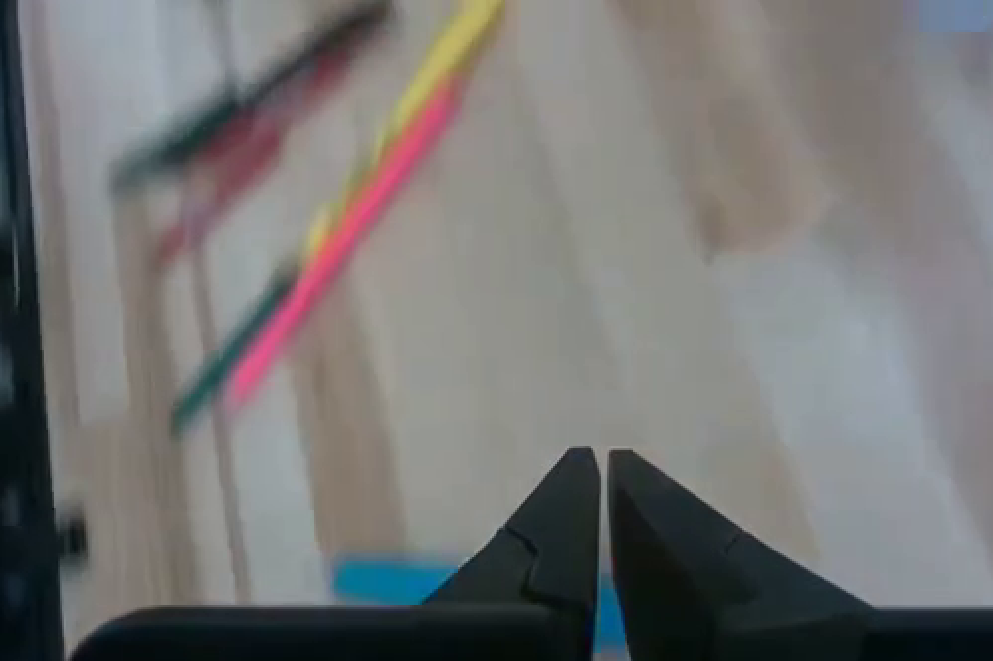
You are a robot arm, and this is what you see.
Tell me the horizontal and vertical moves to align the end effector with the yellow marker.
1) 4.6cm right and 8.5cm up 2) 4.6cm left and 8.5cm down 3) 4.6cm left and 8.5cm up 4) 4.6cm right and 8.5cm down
3
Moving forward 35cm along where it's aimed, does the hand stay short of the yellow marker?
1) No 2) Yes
1
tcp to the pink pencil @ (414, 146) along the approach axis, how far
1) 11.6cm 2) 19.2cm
2
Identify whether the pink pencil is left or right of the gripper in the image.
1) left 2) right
1
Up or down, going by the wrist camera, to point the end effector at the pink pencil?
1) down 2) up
2
